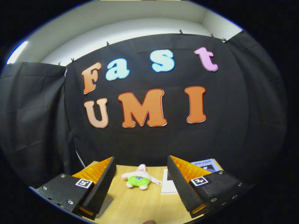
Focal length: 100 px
Of the pair the plush toy located at (141, 178) and the surface at (131, 110), the one farther out is the surface at (131, 110).
For the surface at (64, 80) versus the surface at (114, 182), the deeper object is the surface at (64, 80).
Looking at the surface at (135, 127) and the surface at (80, 129), the one further back is the surface at (80, 129).
distance from the plush toy located at (141, 178) to the surface at (131, 110) is roughly 58.9 cm
Measured from the camera, the surface at (117, 62) is 84.2 cm away.
The estimated depth of the surface at (97, 96) from the camera is 90.0 cm.
